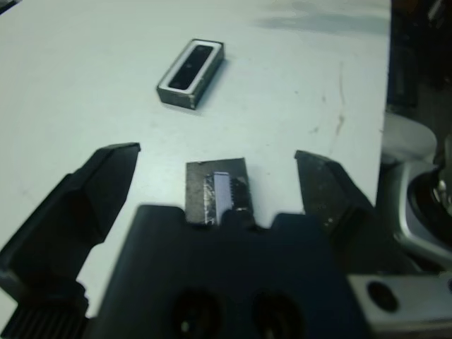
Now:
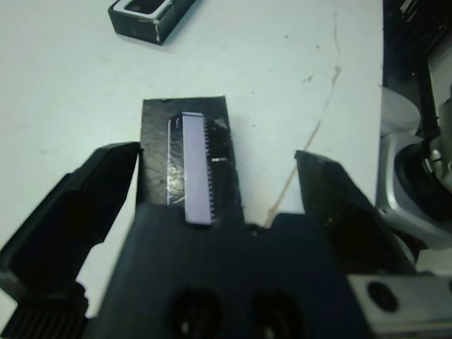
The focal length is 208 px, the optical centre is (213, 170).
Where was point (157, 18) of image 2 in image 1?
[191, 93]
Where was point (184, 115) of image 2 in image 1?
[215, 174]
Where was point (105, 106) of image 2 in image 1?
[157, 163]
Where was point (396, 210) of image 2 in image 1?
[409, 237]
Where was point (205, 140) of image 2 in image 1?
[231, 193]
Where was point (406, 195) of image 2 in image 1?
[418, 222]
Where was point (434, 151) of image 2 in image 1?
[441, 181]
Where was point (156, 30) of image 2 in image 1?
[191, 101]
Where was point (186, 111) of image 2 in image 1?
[216, 171]
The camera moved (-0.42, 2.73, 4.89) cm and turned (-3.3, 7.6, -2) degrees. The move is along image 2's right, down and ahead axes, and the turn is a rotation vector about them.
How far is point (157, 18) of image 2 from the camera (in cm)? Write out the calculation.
In image 1: (191, 93)
Lens distortion: small
Without the rotation = (191, 93) rotated by (3.3, -7.6, 2) degrees = (165, 76)
Parallax in y = 76 - 18 = 58 px
Pixels from centre = 76 - 170 = -94 px
Depth = (focal length * move down - pixels from centre * move ahead) / parallax = (208 * 2.73 - (-94) * 4.89) / 58 = (567.84 - (-459.66)) / 58 = 1027.5 / 58 = 17.7 cm
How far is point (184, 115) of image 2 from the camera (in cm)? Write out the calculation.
In image 1: (215, 174)
Lens distortion: small
Without the rotation = (215, 174) rotated by (3.3, -7.6, 2) degrees = (187, 162)
Parallax in y = 162 - 115 = 47 px
Pixels from centre = 162 - 170 = -8 px
Depth = (focal length * move down - pixels from centre * move ahead) / parallax = (208 * 2.73 - (-8) * 4.89) / 47 = (567.84 - (-39.12)) / 47 = 606.96 / 47 = 12.9 cm
